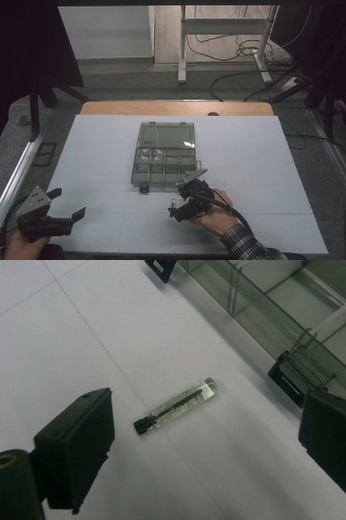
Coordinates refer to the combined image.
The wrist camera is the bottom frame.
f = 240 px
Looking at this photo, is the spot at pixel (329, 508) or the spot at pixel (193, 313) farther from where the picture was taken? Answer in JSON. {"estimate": "spot at pixel (193, 313)"}
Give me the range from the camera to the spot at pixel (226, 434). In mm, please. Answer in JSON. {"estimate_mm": 132}
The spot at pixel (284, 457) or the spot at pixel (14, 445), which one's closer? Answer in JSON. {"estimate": "spot at pixel (284, 457)"}
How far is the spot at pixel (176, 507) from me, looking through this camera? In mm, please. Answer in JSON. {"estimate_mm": 124}
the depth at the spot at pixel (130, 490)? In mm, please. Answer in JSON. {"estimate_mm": 130}
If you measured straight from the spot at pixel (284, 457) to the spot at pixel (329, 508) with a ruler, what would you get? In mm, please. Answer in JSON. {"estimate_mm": 31}
